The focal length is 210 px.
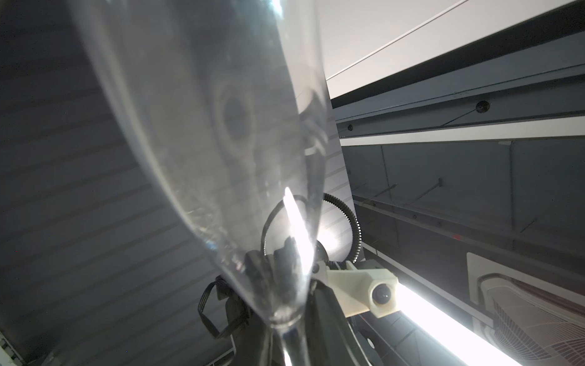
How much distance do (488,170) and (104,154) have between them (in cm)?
272.9

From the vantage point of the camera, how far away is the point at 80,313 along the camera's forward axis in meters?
0.511

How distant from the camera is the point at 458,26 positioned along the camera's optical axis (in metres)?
1.244

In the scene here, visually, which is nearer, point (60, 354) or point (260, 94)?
point (260, 94)

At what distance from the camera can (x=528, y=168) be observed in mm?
1735

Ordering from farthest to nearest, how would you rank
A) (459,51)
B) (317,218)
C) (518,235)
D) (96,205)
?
(518,235)
(459,51)
(96,205)
(317,218)

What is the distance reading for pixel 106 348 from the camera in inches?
21.35

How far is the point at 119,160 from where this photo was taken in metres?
0.502

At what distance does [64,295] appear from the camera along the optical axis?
0.493 metres

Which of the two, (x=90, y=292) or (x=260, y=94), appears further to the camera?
(x=90, y=292)

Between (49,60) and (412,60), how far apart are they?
188.4 cm

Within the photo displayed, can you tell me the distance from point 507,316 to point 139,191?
2.344 metres

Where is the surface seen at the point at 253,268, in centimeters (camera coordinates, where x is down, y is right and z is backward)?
(3.8, -1.9, -10.0)

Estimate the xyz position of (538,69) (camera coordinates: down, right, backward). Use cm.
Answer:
(-66.6, 154.0, -132.7)

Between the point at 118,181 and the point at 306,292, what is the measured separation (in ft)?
1.978

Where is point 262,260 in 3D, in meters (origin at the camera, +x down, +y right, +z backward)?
(0.035, -0.014, -0.101)

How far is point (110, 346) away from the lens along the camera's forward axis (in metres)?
0.546

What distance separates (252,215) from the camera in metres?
0.111

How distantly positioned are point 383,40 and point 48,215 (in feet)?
6.811

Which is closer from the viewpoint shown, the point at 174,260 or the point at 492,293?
the point at 174,260

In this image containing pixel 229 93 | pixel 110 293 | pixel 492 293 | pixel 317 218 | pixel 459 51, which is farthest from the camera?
pixel 492 293

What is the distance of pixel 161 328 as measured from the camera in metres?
0.590

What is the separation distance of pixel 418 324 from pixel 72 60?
1.053 m
